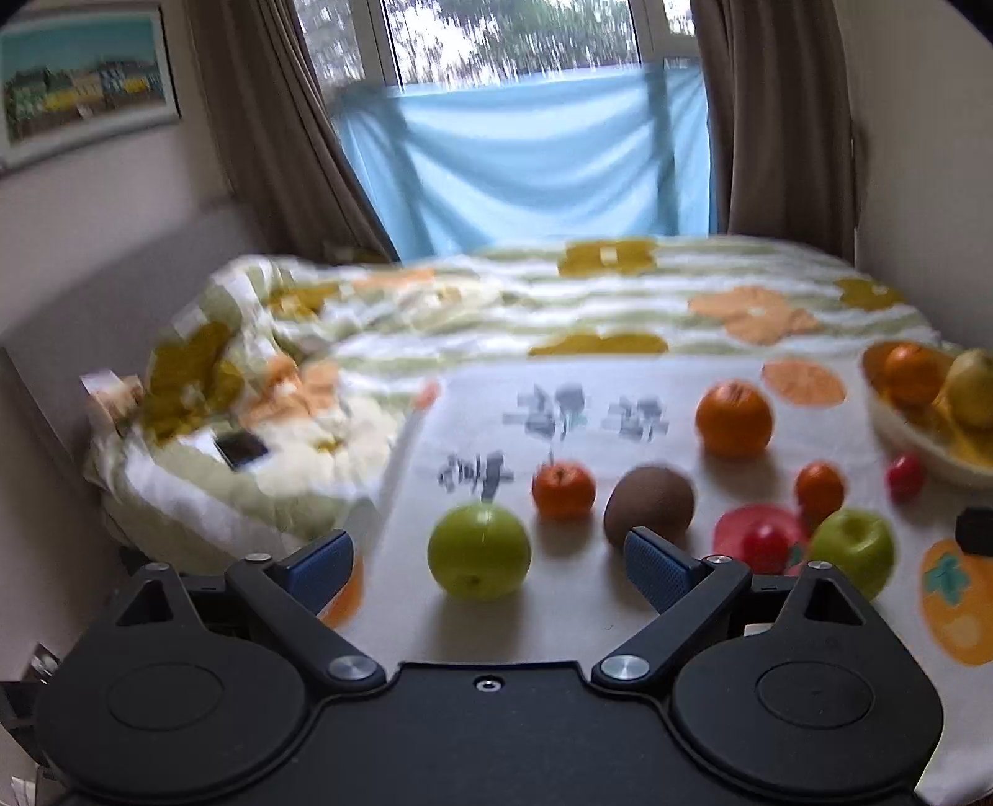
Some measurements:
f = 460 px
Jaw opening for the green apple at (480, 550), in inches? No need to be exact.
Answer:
2 inches
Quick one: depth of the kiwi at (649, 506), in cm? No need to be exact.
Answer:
24 centimeters
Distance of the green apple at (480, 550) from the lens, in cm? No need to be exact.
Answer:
22 centimeters
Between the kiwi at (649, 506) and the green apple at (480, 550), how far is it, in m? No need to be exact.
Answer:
0.10 meters
